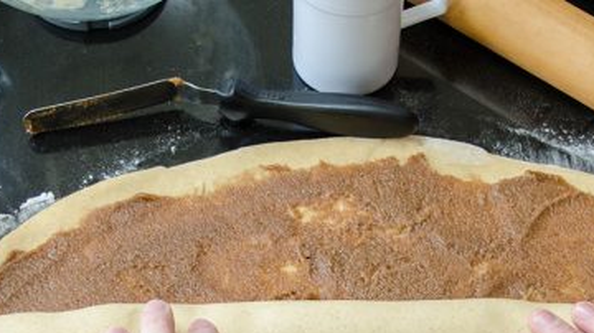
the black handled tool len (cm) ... 23.1
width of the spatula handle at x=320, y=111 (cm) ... 2.2
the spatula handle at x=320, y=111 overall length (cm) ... 11.7
